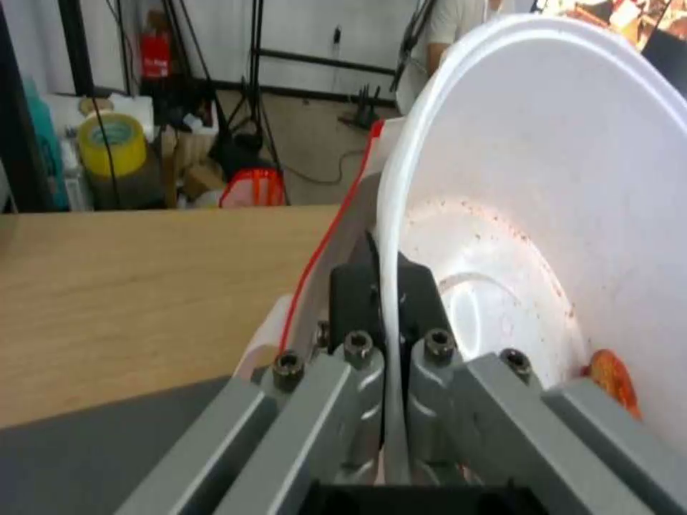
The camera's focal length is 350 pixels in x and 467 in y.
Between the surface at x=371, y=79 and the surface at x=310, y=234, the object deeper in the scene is the surface at x=371, y=79.
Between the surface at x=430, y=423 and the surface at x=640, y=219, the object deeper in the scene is the surface at x=640, y=219.
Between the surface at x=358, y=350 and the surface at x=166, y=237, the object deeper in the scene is the surface at x=166, y=237.
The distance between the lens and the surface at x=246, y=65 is 2605 mm.
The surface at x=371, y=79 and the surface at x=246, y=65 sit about 1043 mm from each other.
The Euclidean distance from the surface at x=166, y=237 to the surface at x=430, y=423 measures 509 mm.
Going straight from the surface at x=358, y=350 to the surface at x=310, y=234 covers 509 mm.
